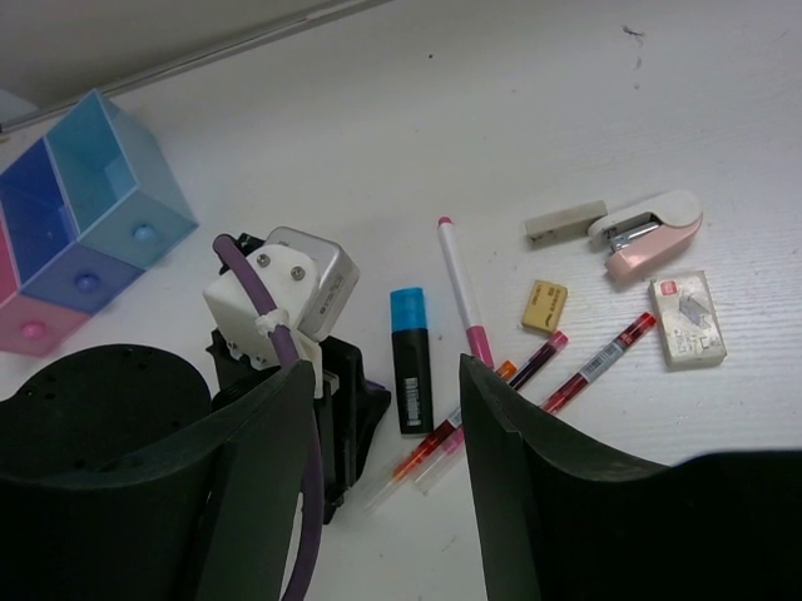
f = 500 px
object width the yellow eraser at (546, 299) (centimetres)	2.3
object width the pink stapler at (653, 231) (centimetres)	4.0
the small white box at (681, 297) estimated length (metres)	0.056
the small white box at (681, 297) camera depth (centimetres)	30.1
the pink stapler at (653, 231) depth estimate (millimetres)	310
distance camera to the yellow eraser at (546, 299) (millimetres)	332
